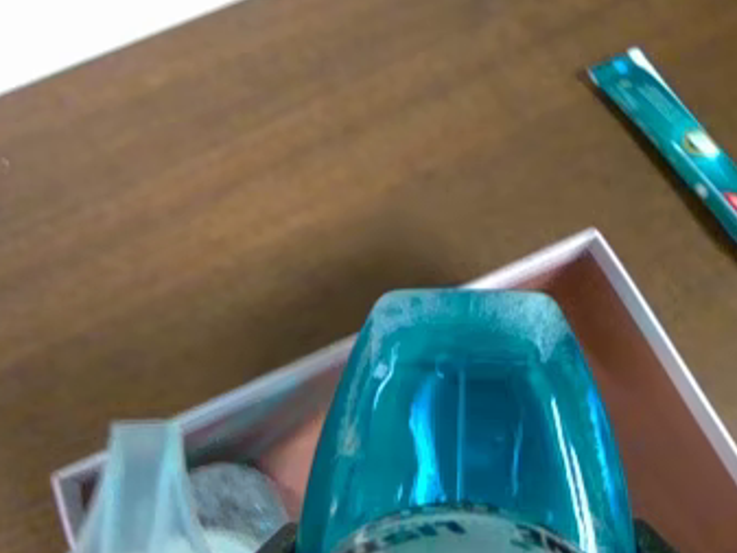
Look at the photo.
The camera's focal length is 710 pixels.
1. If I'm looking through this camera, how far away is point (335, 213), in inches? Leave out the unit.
14
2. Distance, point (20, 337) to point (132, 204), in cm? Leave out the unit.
8
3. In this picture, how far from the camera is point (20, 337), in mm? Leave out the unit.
348
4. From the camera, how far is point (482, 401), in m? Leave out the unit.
0.08
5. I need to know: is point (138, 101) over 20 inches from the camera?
No
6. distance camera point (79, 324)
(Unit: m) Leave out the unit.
0.35
